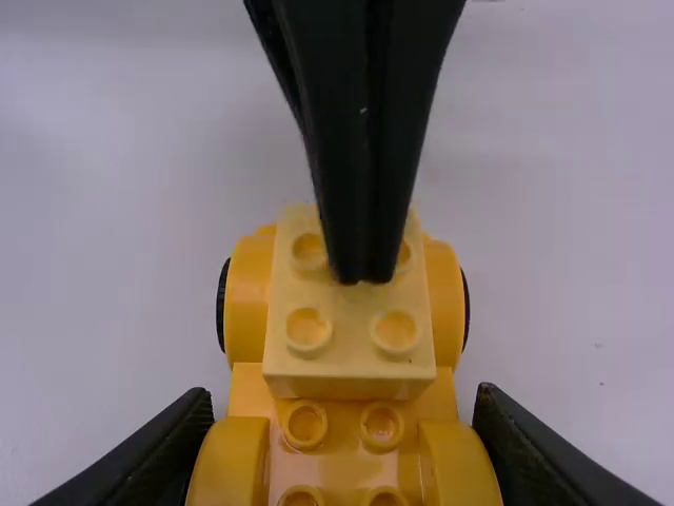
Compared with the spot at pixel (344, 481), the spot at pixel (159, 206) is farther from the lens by seven centimetres.
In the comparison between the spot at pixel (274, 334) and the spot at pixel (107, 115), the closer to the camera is the spot at pixel (274, 334).
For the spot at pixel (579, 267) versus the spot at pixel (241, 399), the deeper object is the spot at pixel (579, 267).
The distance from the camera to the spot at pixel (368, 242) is seven centimetres.
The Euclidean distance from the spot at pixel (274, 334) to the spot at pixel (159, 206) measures nine centimetres.
